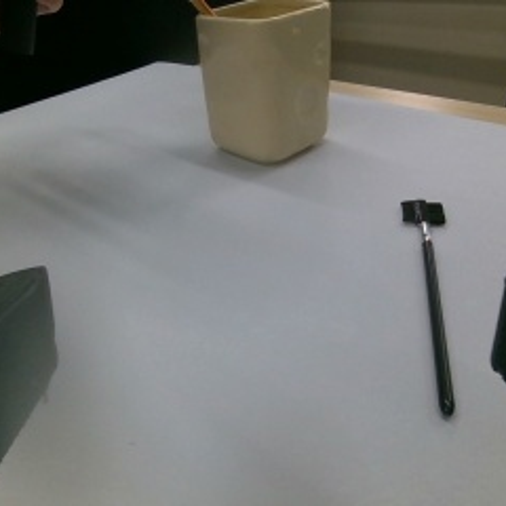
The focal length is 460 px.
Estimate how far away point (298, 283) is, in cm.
25.3
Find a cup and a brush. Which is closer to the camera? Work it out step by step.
Cup: at (266, 81), depth ~ 32.7 cm
Brush: at (431, 294), depth ~ 22.9 cm
Comparison: 22.9 < 32.7
Closer to the camera: brush
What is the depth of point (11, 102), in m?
0.721
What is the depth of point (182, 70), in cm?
64.5
